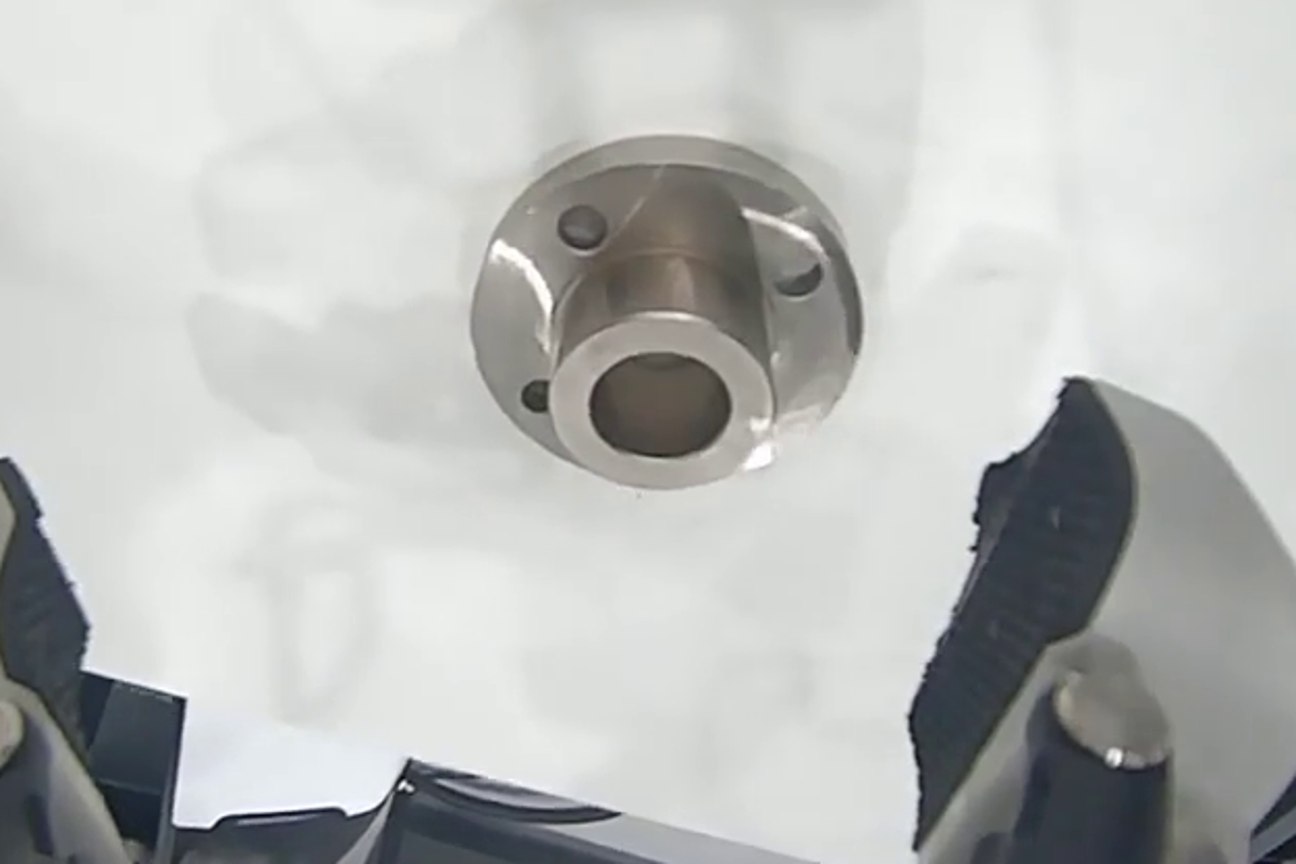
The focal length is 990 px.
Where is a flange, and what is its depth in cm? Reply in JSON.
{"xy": [671, 335], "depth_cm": 12.5}
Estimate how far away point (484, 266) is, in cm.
14.4
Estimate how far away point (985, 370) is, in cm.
14.8
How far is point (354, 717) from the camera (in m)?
0.229
